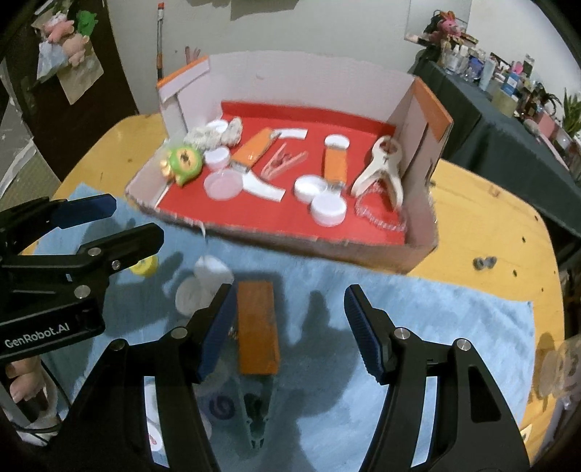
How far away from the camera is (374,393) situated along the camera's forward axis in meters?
0.122

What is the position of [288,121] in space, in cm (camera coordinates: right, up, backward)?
(-0.3, 14.7, -26.7)

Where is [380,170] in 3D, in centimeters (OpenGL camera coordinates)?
(8.8, 6.1, -19.9)

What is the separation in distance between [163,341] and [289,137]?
0.243m

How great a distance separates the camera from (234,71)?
0.211 metres

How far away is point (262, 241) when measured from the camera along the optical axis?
0.163 m

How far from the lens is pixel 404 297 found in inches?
6.05

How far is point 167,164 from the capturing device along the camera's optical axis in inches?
7.56

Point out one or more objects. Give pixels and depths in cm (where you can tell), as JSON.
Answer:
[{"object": "large cream clamp", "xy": [385, 171], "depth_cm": 19.6}, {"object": "clear dental tray", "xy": [378, 218]}, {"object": "orange block", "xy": [258, 327], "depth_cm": 13.6}, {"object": "white cap", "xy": [212, 272], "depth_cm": 15.7}]

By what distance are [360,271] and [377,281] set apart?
0.055 ft

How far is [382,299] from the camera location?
0.156 metres

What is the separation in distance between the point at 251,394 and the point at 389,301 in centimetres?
12.2

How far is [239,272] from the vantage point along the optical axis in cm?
16.2

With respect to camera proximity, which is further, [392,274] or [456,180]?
[456,180]

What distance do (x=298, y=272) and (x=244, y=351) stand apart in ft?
0.241

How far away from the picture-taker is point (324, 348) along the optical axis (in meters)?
0.142

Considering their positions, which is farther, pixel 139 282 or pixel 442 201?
pixel 442 201
